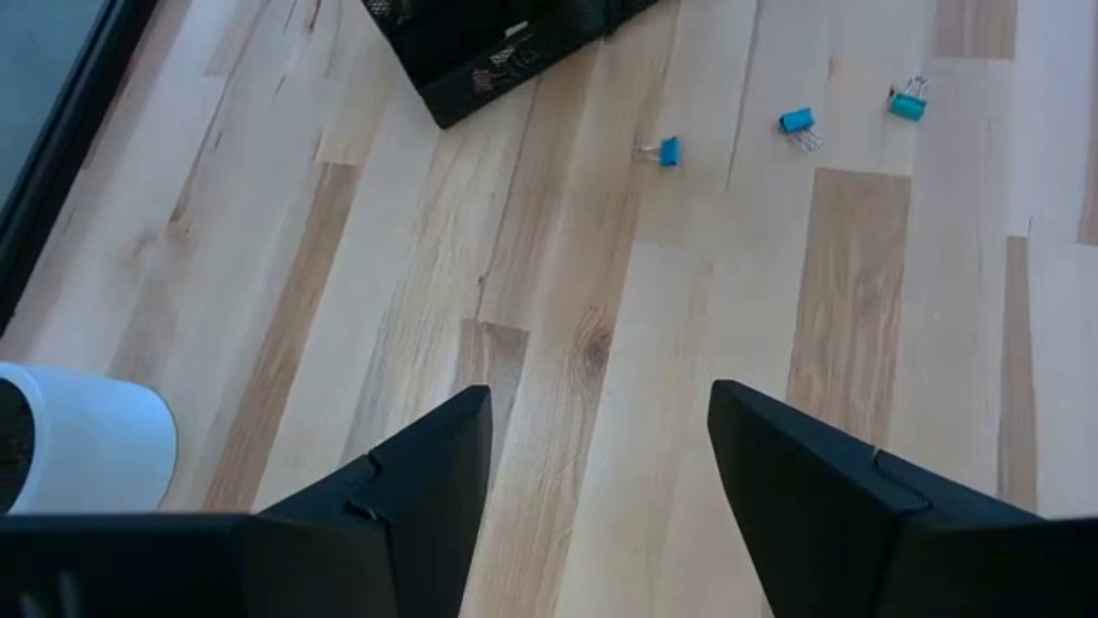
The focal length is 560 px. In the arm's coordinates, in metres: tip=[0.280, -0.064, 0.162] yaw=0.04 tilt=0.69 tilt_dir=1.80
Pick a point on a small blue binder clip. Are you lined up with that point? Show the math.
Small blue binder clip: at (795, 122)
Going straight down, the gripper lands at: (628, 464)
Error right in the picture ≈ 0.098 m
Error up in the picture ≈ 0.176 m
Picture right, in the arm's axes = (cos(yaw), sin(yaw)) = (cos(0.04), sin(0.04)) = (0.999, 0.040)
Picture up, in the arm's axes = (-sin(yaw), cos(yaw)) = (-0.040, 0.999)
Move = error right × picture right + error up × picture up = 0.098 × (0.999, 0.040) + 0.176 × (-0.040, 0.999) = (0.091, 0.180) m
Target = tip + move = (0.280, -0.064) + (0.091, 0.180) = (0.371, 0.116) m
Distance to move = √(0.091² + 0.180²) = 0.202 m
Lined up (within 0.02 m)? 0.202 ≥ 0.02, so no
